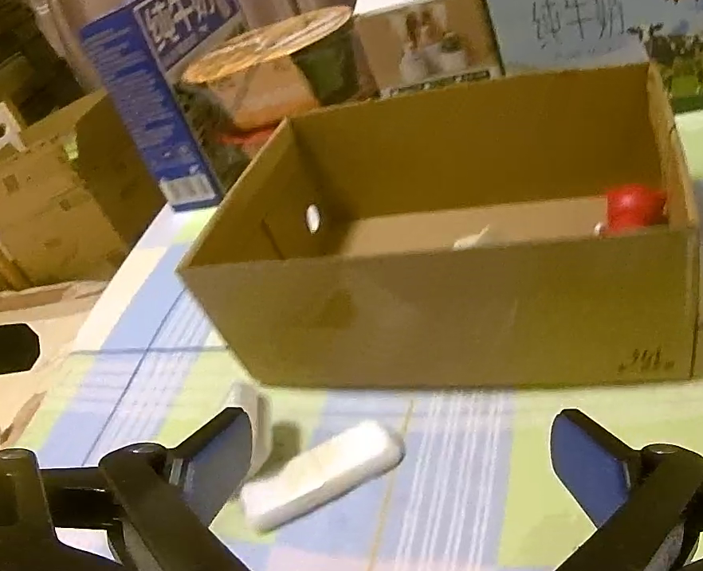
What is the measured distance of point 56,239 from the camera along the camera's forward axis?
52.45 inches

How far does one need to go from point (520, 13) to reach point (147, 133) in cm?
44.9

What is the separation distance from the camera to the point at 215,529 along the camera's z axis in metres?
0.384

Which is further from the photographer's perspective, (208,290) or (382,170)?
(382,170)

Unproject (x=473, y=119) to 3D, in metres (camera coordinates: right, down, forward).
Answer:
(0.101, -0.140, 0.481)

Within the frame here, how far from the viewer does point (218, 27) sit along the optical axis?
0.716 m

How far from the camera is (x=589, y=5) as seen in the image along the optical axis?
1.611ft

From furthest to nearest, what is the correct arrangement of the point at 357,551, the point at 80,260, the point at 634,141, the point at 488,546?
the point at 80,260, the point at 634,141, the point at 357,551, the point at 488,546

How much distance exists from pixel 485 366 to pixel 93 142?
1.150 m

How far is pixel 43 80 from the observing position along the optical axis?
1805 mm

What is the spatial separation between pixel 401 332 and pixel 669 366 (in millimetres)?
172

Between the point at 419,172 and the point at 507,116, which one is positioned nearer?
the point at 507,116

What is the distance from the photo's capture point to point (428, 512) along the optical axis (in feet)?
1.123

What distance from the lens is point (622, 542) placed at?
6.4 cm

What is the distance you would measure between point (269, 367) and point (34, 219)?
44.54 inches

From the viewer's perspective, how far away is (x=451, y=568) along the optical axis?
309 mm

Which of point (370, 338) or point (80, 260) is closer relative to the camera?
point (370, 338)

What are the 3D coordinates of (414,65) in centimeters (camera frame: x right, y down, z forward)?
(6.2, -22.5, 58.0)

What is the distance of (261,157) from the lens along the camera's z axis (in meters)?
0.497

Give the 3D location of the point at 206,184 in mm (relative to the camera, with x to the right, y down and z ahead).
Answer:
(-180, -124, 719)

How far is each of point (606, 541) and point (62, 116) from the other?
5.036 ft

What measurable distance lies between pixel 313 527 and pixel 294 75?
427mm

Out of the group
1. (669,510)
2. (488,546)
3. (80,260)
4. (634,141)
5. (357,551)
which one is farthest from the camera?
(80,260)
